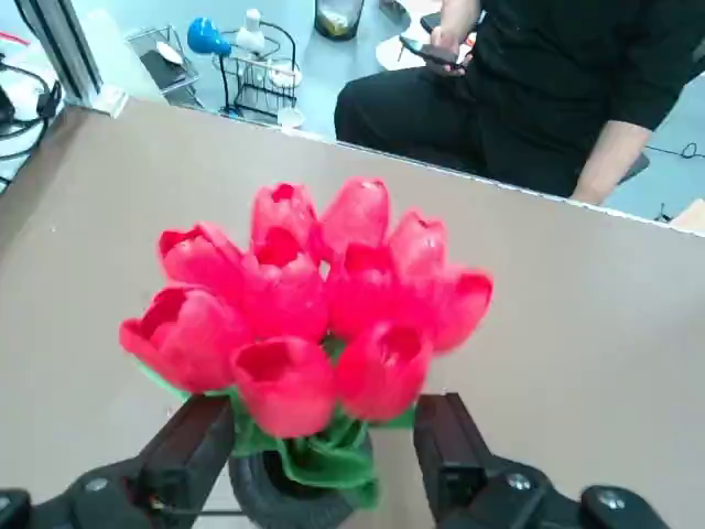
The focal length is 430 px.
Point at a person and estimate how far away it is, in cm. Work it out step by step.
Location: (529, 87)
Opposite edges: (337, 101), (675, 101)
Span in the image = 675 - 337 = 338 px
True span ≈ 77.3 cm
Depth = focal length * true span / span in the image = 430 * 77.3 / 338 = 98.3 cm
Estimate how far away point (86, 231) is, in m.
0.518
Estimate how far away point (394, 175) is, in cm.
65.1
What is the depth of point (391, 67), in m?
1.905
